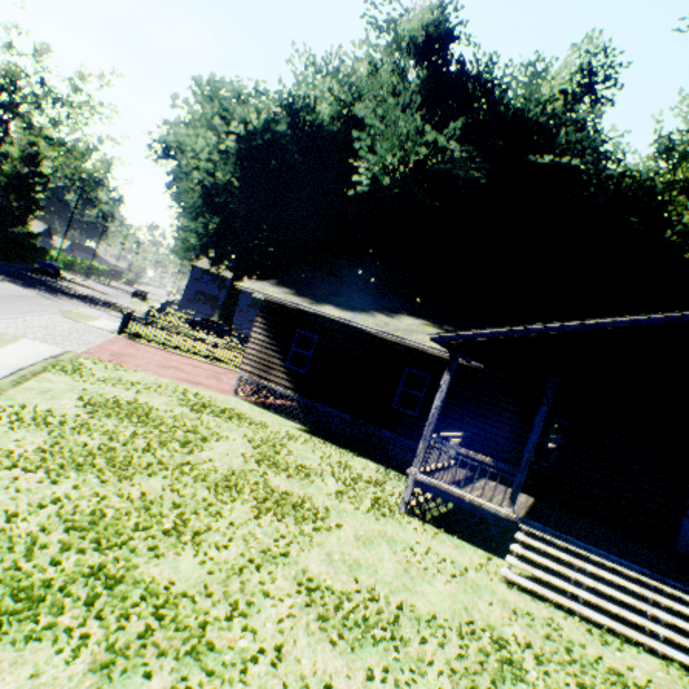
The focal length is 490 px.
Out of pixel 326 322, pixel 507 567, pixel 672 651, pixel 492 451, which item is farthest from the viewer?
pixel 326 322

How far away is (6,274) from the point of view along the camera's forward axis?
45052mm

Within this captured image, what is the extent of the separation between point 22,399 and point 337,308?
34.9 feet

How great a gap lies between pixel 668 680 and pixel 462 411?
10.1 metres

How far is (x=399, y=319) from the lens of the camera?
19.6 meters

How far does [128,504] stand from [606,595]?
9704mm

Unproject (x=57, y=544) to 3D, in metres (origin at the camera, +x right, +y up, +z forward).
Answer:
(-3.51, -2.51, 6.54)

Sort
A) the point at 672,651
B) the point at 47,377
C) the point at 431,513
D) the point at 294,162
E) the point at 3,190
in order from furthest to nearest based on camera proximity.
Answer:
1. the point at 3,190
2. the point at 294,162
3. the point at 47,377
4. the point at 431,513
5. the point at 672,651

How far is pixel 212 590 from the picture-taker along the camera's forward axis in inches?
254

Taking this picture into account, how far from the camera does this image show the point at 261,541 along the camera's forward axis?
27.3ft

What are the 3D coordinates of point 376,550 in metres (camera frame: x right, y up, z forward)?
(0.67, -3.97, 9.37)

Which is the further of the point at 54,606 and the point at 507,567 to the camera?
the point at 507,567

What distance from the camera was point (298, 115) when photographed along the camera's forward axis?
2501 centimetres

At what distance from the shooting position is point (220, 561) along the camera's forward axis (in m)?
7.14

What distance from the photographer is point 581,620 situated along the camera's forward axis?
8.86 m

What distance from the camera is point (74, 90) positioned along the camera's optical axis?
54.0m

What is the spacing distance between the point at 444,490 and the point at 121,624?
27.3 ft

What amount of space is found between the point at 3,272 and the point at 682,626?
170ft

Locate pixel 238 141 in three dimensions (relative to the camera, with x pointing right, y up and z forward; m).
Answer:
(-4.87, 9.75, 24.92)

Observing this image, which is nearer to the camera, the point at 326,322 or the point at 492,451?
the point at 492,451

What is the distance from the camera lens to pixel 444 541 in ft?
36.5

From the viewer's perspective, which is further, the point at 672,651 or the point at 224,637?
the point at 672,651

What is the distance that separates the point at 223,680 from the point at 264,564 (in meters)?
2.67
